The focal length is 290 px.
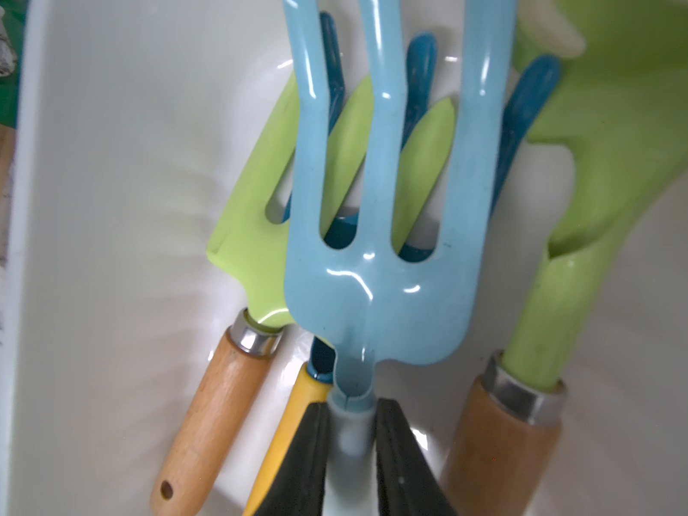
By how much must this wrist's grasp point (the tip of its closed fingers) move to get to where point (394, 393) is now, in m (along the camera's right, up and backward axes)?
(0.019, 0.002, -0.015)

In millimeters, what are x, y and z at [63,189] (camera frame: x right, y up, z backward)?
(-73, 17, -75)

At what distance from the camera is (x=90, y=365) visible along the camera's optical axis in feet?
0.294

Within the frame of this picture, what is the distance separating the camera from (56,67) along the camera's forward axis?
0.067 m

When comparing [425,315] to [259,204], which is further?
[259,204]

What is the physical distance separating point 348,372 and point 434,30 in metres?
0.104

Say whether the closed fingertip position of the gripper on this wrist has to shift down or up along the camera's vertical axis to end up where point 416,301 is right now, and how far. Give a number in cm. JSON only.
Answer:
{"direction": "up", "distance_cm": 3.8}

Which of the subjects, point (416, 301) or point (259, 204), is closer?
point (416, 301)

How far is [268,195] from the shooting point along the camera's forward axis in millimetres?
106

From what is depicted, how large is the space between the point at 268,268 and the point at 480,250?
0.071 metres

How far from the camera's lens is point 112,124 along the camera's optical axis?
0.263 ft

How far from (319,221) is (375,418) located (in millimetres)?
57

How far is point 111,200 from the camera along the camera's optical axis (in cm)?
8.5

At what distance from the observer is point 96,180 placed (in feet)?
0.264

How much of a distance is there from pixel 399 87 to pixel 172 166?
3.04 inches

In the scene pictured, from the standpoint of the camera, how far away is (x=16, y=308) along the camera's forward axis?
0.072 meters

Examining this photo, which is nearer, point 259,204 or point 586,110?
point 586,110

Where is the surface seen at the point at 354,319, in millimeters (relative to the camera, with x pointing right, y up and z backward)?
(3, -17, -88)

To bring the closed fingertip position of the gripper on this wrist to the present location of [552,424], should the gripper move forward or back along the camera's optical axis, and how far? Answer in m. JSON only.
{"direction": "back", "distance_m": 0.019}

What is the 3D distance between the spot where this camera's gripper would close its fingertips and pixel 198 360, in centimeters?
7.5

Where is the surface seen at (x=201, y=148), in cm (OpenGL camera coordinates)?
(-5.2, 3.7, -10.5)

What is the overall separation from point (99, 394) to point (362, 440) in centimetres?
8.6

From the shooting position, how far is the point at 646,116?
66 millimetres

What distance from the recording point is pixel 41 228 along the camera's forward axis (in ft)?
0.238
